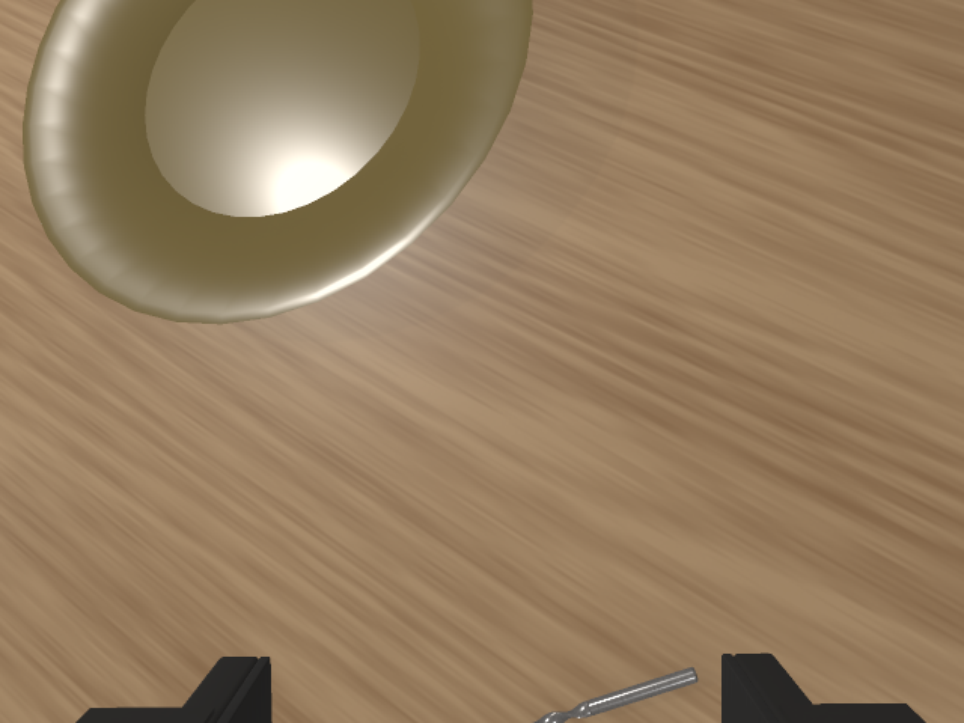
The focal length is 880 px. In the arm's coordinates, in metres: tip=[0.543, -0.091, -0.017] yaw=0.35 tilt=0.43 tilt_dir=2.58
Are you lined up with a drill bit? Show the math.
Drill bit: at (624, 696)
Where the gripper would land: (571, 674)
Error right in the picture: about 0.012 m
Error up in the picture: about -0.004 m
Picture right, in the arm's axes = (cos(yaw), sin(yaw)) = (cos(0.35), sin(0.35)) = (0.939, 0.343)
Picture up, in the arm's axes = (-sin(yaw), cos(yaw)) = (-0.343, 0.939)
Move = error right * picture right + error up * picture up = 0.012 * (0.939, 0.343) + (-0.004) * (-0.343, 0.939) = (0.013, 0.000) m
Target = tip + move = (0.543, -0.091) + (0.013, 0.000) = (0.556, -0.091) m
Distance to move = sqrt(0.013^2 + 0.000^2) = 0.013 m
Lined up (within 0.02 m)? 0.013 < 0.02, so yes
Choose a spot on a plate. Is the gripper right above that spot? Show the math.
Plate: at (258, 140)
Where the gripper would land: (571, 674)
Error right in the picture: about -0.084 m
Error up in the picture: about 0.141 m
Picture right, in the arm's axes = (cos(yaw), sin(yaw)) = (cos(0.35), sin(0.35)) = (0.939, 0.343)
Picture up, in the arm's axes = (-sin(yaw), cos(yaw)) = (-0.343, 0.939)
Move = error right * picture right + error up * picture up = -0.084 * (0.939, 0.343) + 0.141 * (-0.343, 0.939) = (-0.127, 0.104) m
Target = tip + move = (0.543, -0.091) + (-0.127, 0.104) = (0.416, 0.013) m
Distance to move = sqrt((-0.127)^2 + 0.104^2) = 0.164 m
Lined up (within 0.02 m)? 0.164 >= 0.02, so no
